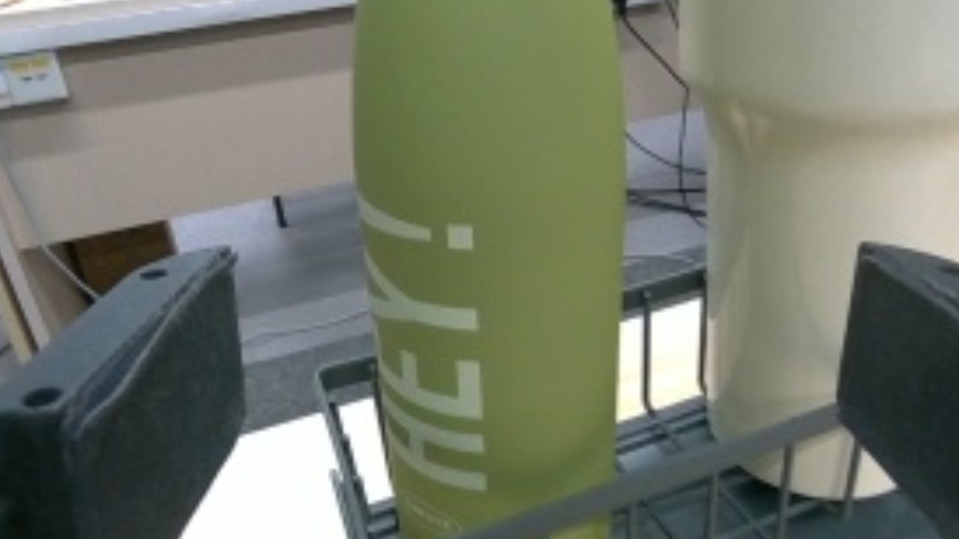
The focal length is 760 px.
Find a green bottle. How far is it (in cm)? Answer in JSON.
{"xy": [491, 162], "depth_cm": 16.7}
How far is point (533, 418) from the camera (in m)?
0.197
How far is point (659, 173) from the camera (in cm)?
221.7
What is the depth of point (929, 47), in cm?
18.3
